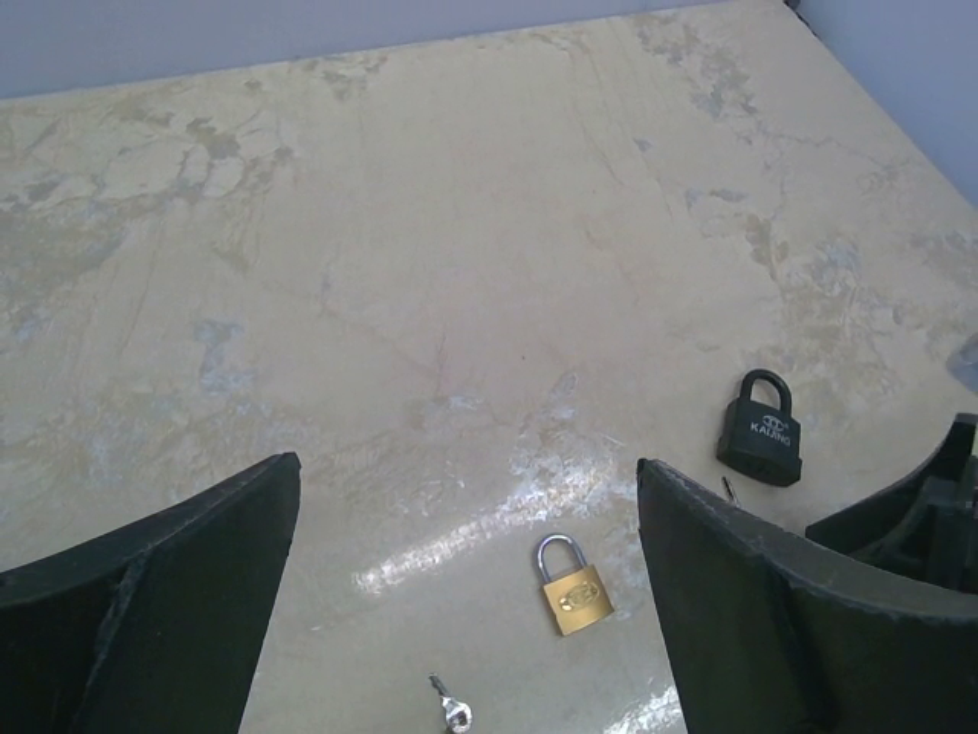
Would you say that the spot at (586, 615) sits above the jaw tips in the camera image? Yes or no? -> No
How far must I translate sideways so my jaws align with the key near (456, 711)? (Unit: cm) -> Left by 1.6 cm
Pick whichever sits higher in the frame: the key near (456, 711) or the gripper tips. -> The gripper tips
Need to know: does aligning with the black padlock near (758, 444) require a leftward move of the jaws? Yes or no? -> No
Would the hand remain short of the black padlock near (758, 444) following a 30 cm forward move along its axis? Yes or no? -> No
